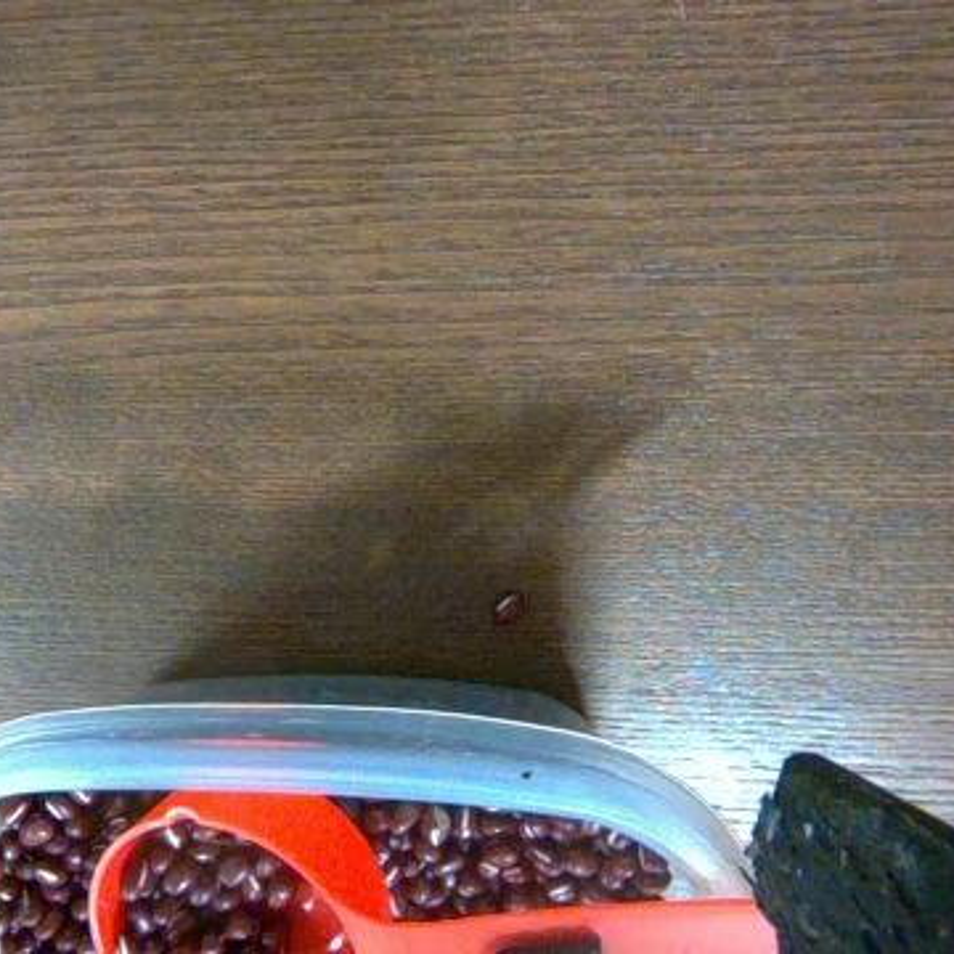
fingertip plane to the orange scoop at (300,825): 0.05 m
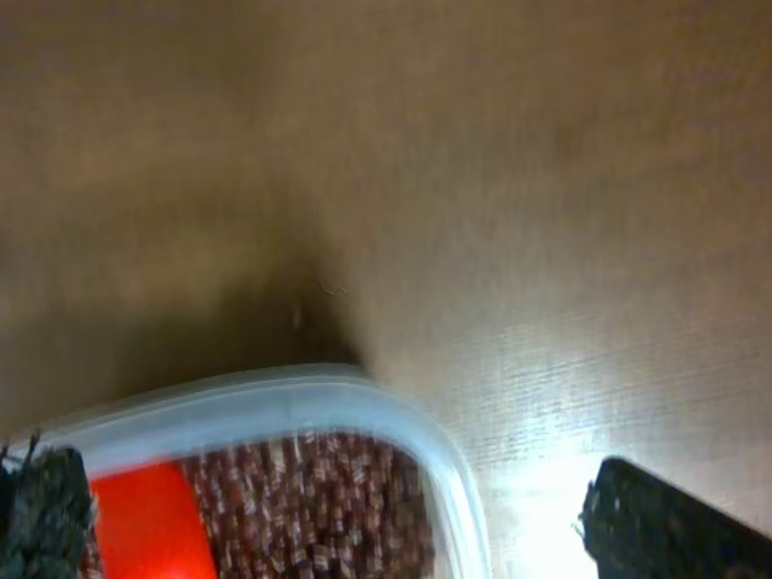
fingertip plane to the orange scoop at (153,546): 0.04 m
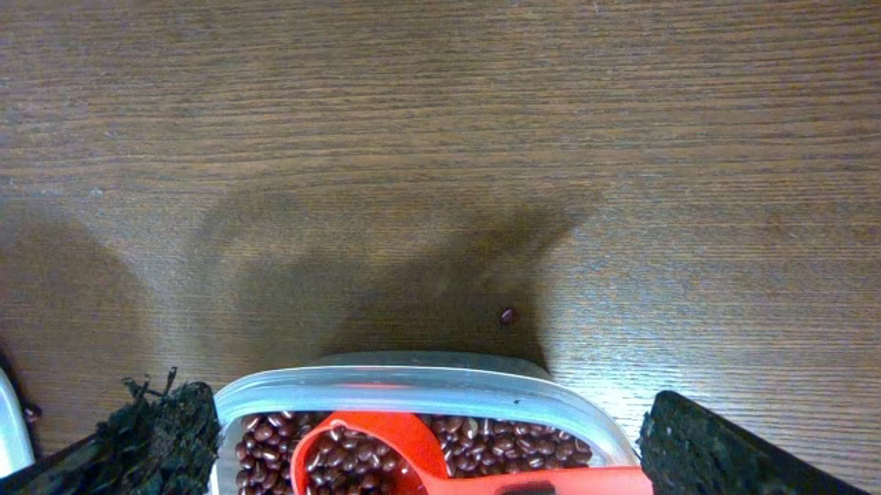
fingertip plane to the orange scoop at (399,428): 0.04 m
